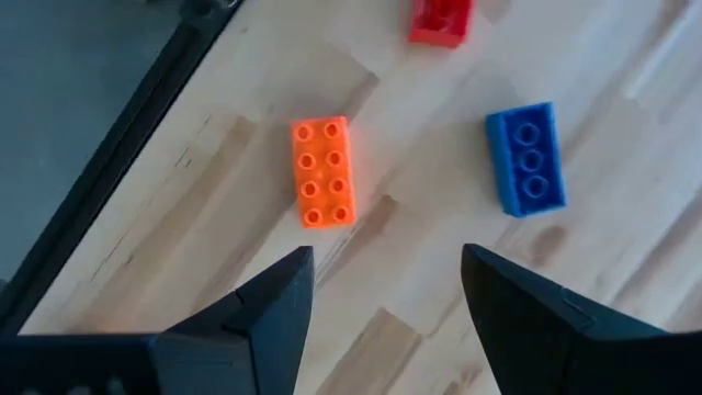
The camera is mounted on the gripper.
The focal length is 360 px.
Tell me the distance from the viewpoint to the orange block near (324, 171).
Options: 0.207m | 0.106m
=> 0.207m
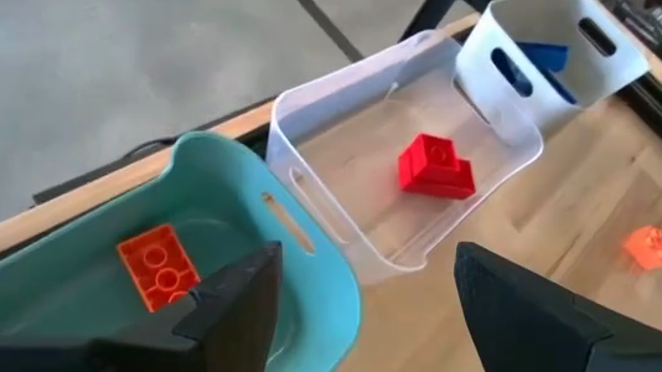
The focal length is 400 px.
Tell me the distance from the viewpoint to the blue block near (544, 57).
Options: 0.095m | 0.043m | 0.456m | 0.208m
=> 0.456m
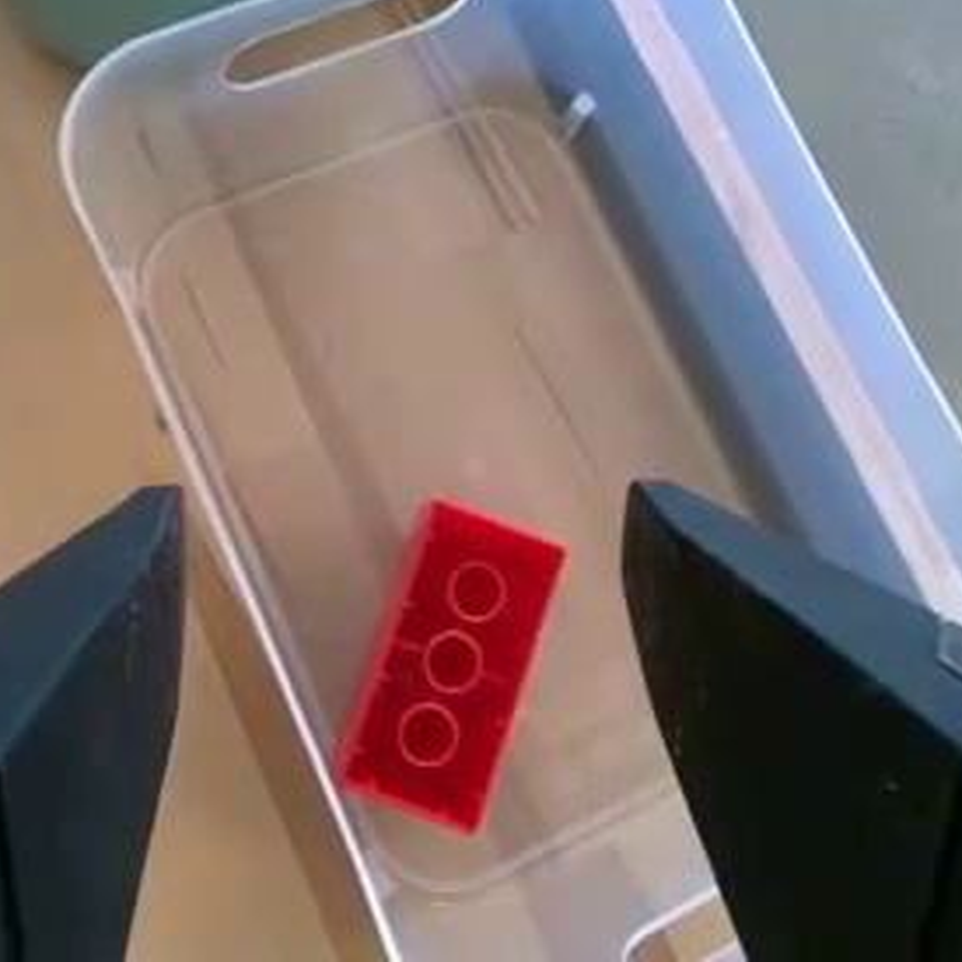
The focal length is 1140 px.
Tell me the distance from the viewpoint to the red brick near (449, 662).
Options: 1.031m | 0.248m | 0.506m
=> 0.248m
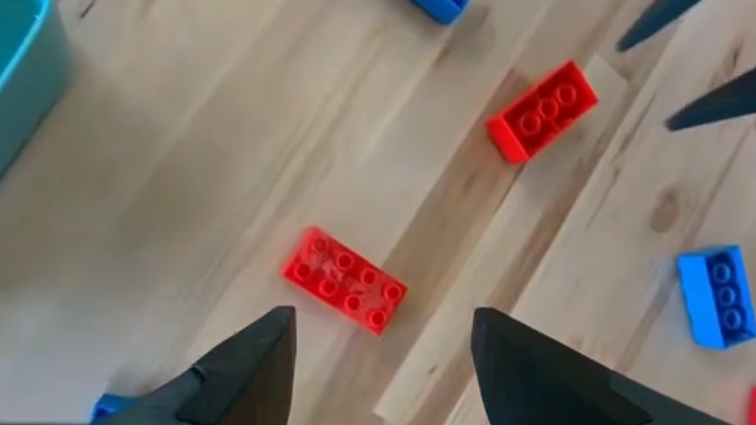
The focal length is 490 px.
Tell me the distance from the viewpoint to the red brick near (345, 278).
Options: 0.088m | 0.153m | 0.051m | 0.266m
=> 0.266m
